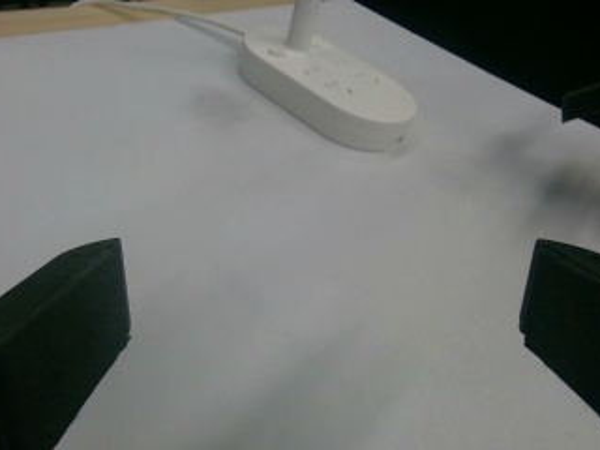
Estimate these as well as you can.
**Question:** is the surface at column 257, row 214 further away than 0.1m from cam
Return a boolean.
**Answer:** True

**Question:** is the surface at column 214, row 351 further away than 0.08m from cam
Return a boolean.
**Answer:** True

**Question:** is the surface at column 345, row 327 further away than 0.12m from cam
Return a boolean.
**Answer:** True

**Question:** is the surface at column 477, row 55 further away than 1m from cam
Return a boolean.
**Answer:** False

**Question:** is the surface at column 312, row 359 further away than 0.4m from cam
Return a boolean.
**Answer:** False

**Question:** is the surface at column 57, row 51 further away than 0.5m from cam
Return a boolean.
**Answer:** False

